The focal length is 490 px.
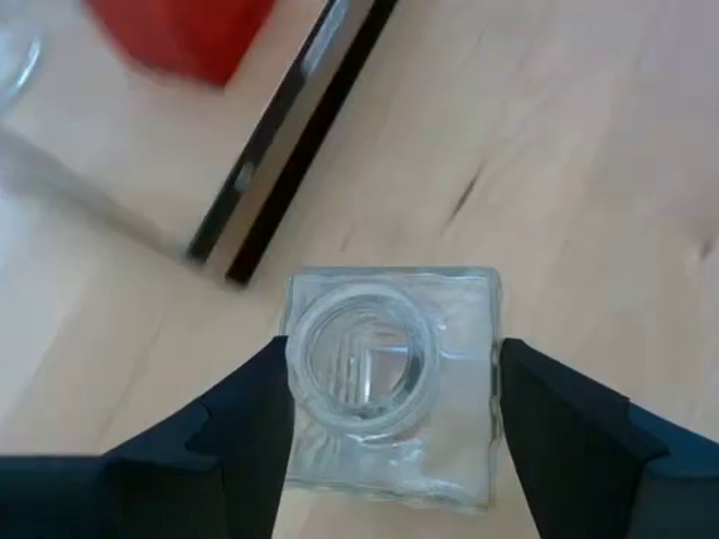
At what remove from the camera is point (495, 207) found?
7.70 inches

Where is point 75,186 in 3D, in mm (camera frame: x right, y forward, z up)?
(-114, 191, 33)

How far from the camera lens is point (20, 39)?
0.22 metres

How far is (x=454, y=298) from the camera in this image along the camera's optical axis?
0.11 m

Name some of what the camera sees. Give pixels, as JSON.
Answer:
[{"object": "clear square vase", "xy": [390, 381]}]

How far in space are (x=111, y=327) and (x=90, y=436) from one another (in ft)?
0.15

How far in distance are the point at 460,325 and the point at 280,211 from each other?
4.94 inches

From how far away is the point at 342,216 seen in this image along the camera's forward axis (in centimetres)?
20.8

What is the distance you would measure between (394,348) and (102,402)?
16.0 cm

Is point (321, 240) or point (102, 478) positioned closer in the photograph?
point (102, 478)

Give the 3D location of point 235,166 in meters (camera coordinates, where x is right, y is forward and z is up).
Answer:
(-0.045, 0.176, 0.037)

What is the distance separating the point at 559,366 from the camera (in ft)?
0.30

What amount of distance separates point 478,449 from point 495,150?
0.453 feet

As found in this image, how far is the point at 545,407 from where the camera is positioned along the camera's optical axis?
0.271 feet

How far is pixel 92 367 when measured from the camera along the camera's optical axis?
211 millimetres

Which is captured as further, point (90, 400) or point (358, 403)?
point (90, 400)

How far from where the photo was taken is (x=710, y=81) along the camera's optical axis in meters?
0.19

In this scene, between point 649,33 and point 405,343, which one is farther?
point 649,33
